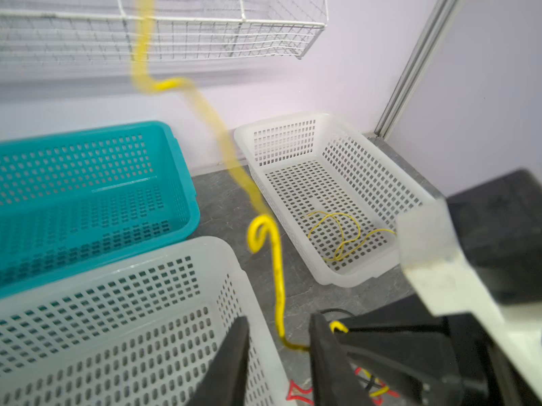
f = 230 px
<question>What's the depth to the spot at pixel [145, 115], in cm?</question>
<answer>In camera coordinates, the spot at pixel [145, 115] has a depth of 42.4 cm.</answer>
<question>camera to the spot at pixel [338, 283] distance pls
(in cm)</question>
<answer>The depth at the spot at pixel [338, 283] is 28.2 cm.</answer>
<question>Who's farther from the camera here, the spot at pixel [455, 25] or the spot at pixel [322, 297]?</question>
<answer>Between the spot at pixel [455, 25] and the spot at pixel [322, 297], the one lying at greater depth is the spot at pixel [455, 25].</answer>
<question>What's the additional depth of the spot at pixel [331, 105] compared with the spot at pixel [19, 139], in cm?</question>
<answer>From the viewpoint, the spot at pixel [331, 105] is farther than the spot at pixel [19, 139] by approximately 23.1 cm.</answer>
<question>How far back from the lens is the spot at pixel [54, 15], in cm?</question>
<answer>The distance between the camera and the spot at pixel [54, 15] comes out to 17.5 cm.</answer>
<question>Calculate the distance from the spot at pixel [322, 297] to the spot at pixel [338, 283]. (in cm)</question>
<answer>Straight-line distance, the spot at pixel [322, 297] to the spot at pixel [338, 283]: 10.5 cm.</answer>
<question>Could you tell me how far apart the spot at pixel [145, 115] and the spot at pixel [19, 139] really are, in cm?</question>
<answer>The spot at pixel [145, 115] and the spot at pixel [19, 139] sit about 18.4 cm from each other.</answer>
